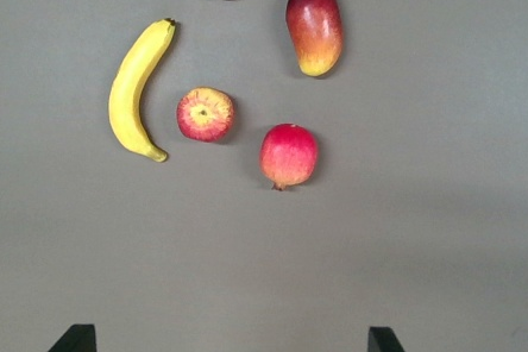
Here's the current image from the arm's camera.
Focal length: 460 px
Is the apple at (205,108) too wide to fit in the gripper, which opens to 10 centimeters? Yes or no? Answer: no
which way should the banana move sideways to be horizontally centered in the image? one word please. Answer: right
